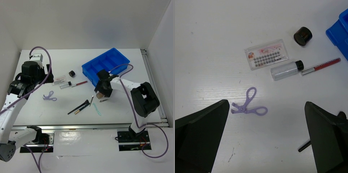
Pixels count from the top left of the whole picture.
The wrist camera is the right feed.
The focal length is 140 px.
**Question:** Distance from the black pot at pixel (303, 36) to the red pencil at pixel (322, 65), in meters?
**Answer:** ~0.105 meters

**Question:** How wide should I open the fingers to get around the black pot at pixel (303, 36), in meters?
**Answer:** 0.048 meters or so.

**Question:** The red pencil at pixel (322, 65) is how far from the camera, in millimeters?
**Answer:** About 425 millimeters from the camera.

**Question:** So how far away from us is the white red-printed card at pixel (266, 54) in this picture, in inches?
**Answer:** That's 16.5 inches.

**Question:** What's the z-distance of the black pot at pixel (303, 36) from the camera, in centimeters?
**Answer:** Close to 39.4 centimeters.

